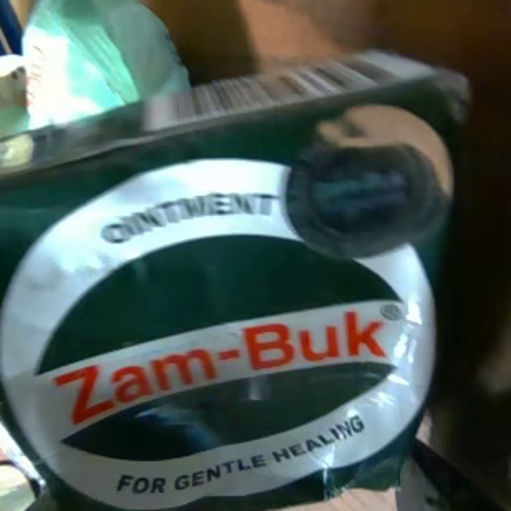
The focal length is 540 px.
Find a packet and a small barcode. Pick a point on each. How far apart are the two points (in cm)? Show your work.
Packet: pixel (158, 259), depth ≈ 6.1 cm
Small barcode: pixel (362, 72), depth ≈ 6.5 cm
Difference across the image ≈ 3.3 cm
Depth difference = 6.5 - 6.1 = 0.4 cm
Total distance = sqrt(difference across the image^2 + depth difference^2) = sqrt(3.3^2 + 0.4^2) = 3.3 cm
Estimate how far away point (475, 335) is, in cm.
8.0
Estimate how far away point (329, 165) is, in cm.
5.9
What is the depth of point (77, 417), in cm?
7.0
